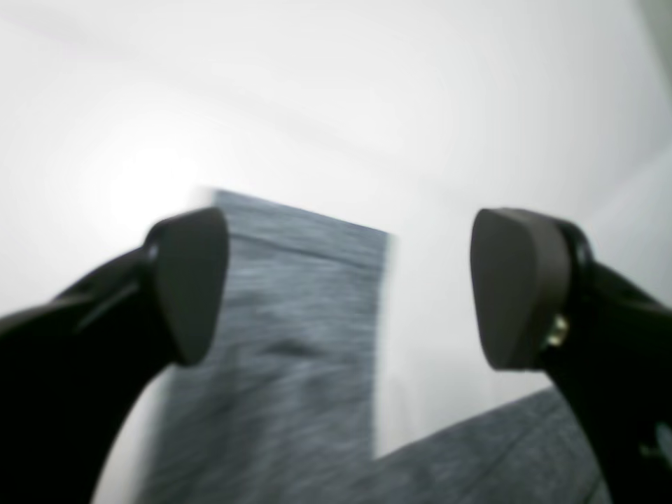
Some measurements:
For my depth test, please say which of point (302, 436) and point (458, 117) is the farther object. I'd go with point (458, 117).
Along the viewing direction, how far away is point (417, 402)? It's roughly 7.9in from the lens.
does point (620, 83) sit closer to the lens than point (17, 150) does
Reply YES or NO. NO.
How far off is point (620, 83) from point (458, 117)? Around 7.7in.
